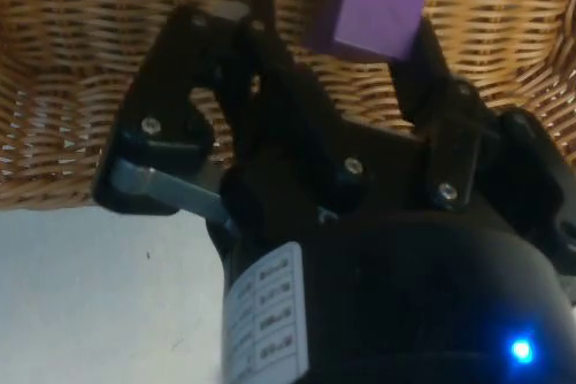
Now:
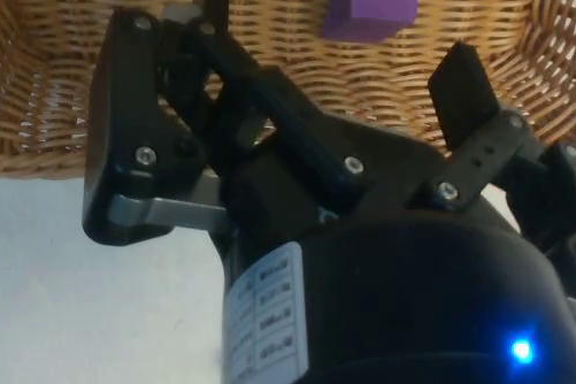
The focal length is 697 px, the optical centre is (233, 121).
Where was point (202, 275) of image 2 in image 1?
[202, 297]
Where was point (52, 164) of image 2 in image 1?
[36, 194]
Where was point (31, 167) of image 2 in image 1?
[13, 197]
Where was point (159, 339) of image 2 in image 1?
[155, 363]
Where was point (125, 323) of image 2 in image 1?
[120, 347]
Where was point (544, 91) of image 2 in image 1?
out of view
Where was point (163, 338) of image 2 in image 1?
[160, 362]
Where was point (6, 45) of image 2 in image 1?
out of view
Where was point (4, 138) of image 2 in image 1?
out of view
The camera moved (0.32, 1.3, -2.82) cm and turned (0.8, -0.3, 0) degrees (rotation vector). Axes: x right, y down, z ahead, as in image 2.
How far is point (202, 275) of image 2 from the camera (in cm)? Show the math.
Match in image 1: (202, 297)
Lens distortion: small
With the camera's turn undone = (202, 297) rotated by (-0.8, 0.3, 0) degrees = (206, 307)
Disparity in y = 307 - 275 = 32 px
Pixels from centre = 307 - 121 = 186 px
Depth = (focal length × move down - pixels from centre × move ahead) / disparity = (697 × 1.3 - 186 × (-2.82)) / 32 = (906.1 - (-524.52)) / 32 = 1430.62 / 32 = 44.7 cm
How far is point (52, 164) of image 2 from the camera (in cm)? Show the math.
Match in image 1: (36, 194)
Lens distortion: small
With the camera's turn undone = (36, 194) rotated by (-0.8, 0.3, 0) degrees = (40, 204)
Disparity in y = 204 - 164 = 40 px
Pixels from centre = 204 - 121 = 83 px
Depth = (focal length × move down - pixels from centre × move ahead) / disparity = (697 × 1.3 - 83 × (-2.82)) / 40 = (906.1 - (-234.06)) / 40 = 1140.16 / 40 = 28.5 cm
